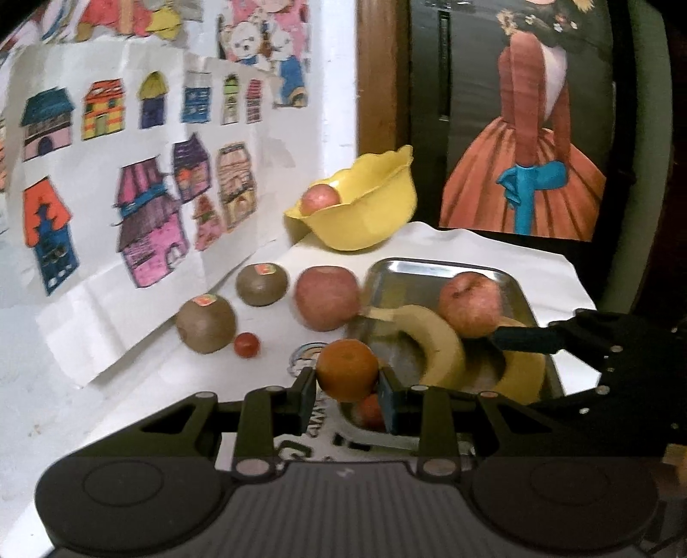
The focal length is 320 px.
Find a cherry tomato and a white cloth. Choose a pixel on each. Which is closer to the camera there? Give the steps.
Cherry tomato: pixel (247, 344), depth ≈ 28.2 cm
White cloth: pixel (537, 275), depth ≈ 44.5 cm
Compare the depths: 28.2 < 44.5
Answer: cherry tomato
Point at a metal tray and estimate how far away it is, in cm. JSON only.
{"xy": [434, 271], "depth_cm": 43.2}
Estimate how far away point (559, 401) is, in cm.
11.6
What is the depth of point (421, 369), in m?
0.278
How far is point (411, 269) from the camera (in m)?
0.437
